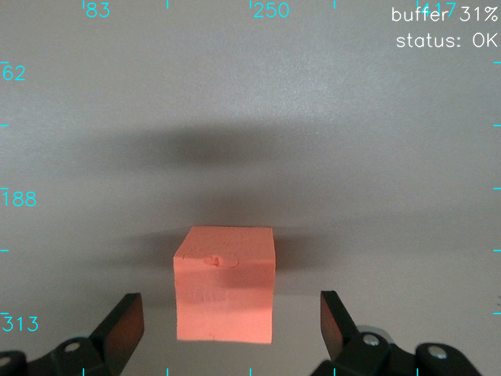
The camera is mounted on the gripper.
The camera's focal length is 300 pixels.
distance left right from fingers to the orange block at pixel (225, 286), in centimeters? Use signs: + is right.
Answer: -0.5
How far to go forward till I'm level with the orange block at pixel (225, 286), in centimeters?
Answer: 1.5
